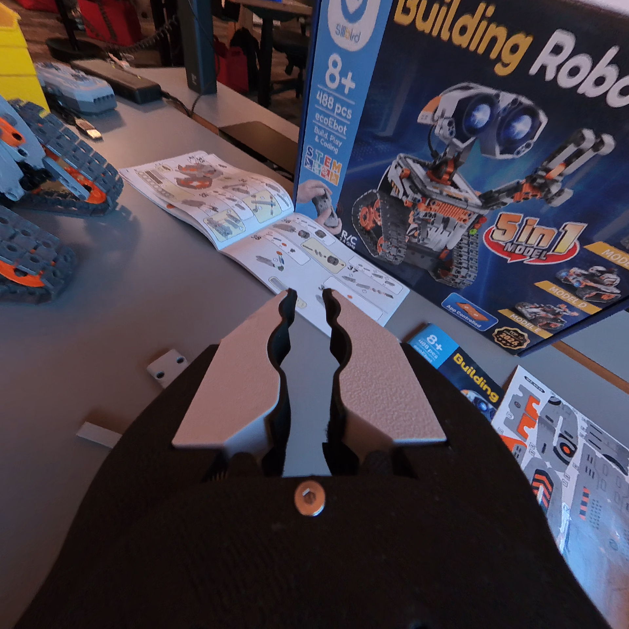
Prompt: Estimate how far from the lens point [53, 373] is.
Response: 0.181 meters

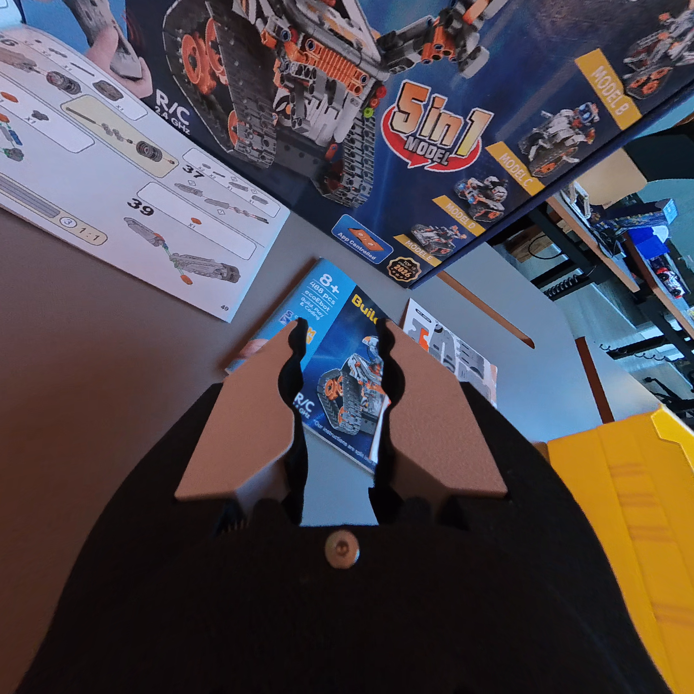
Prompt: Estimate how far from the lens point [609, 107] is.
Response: 0.150 meters

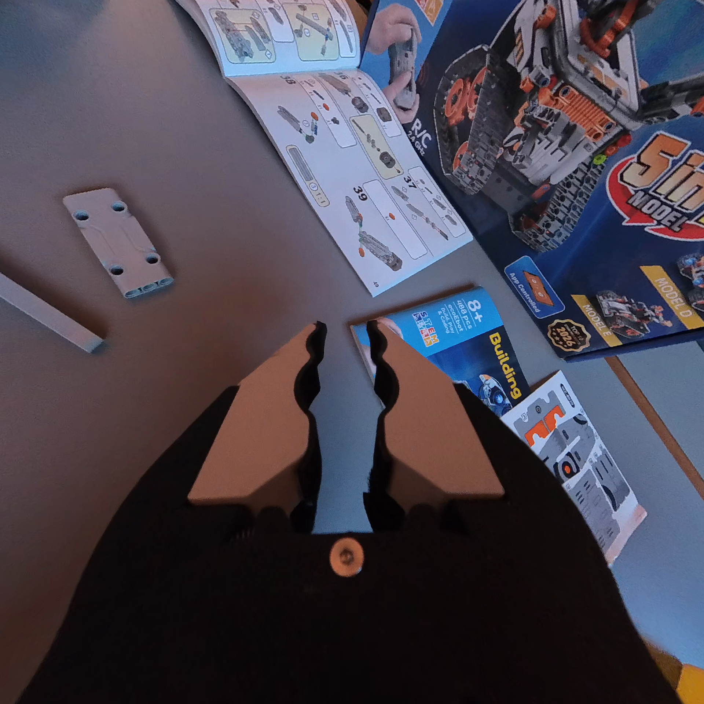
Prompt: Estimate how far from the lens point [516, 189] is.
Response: 0.211 meters

